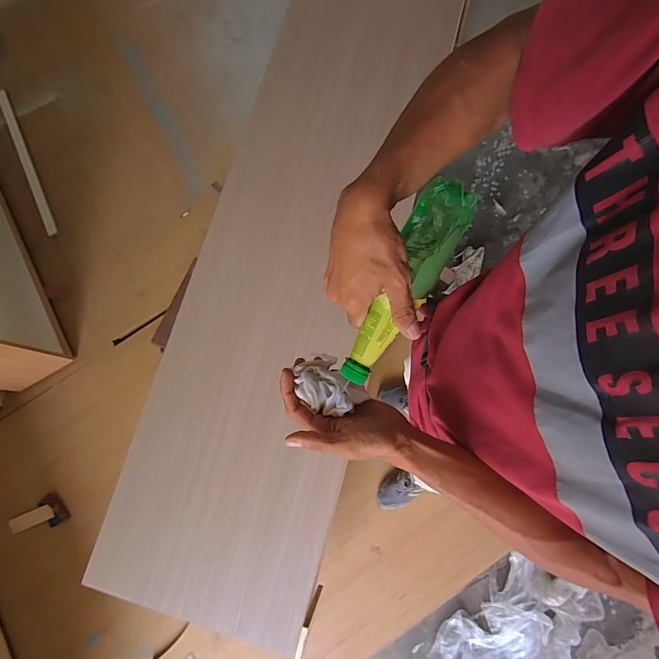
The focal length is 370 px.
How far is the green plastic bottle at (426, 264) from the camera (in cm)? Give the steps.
Endpoints: (459, 182), (356, 386)
True size ≈ 23.9 cm
Apparent size = sqrt((459 - 356)^2 + (386 - 182)^2) = 229 px
Distance = focal length * true size / apparent size = 370 * 23.9 / 229 = 38.6 cm
